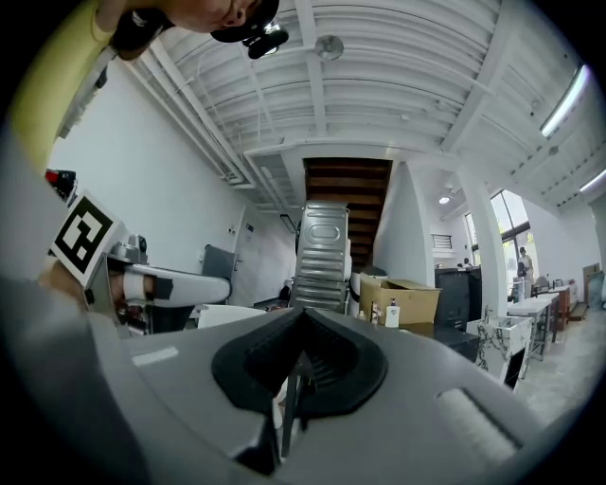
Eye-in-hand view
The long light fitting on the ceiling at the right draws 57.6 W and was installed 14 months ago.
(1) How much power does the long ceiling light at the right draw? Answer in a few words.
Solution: 57.6 W
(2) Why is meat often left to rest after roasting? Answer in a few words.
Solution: So it keeps its juices
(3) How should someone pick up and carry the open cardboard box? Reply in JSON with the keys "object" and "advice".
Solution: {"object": "open cardboard box", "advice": "Support it from underneath with both hands and keep it upright so nothing inside falls out."}
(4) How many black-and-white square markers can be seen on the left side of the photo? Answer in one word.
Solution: One
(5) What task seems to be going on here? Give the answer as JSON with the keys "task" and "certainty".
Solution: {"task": "A person seems to be holding or setting up a gripper with a camera on it, but the exact task isn't clear", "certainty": "low"}
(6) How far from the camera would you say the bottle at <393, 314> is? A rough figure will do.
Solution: Roughly 0.8 meters.
